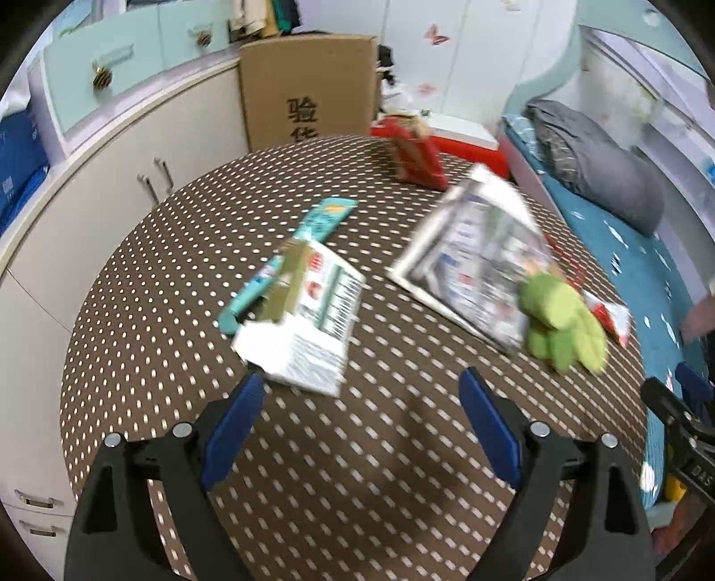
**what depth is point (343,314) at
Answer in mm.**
roughly 161 mm

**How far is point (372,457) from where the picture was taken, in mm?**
roughly 132 mm

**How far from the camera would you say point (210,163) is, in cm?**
roughly 68.3 cm

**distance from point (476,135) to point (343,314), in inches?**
roughly 56.6 in

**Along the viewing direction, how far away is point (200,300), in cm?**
roughly 17.6 cm

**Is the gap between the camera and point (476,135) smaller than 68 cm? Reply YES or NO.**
NO

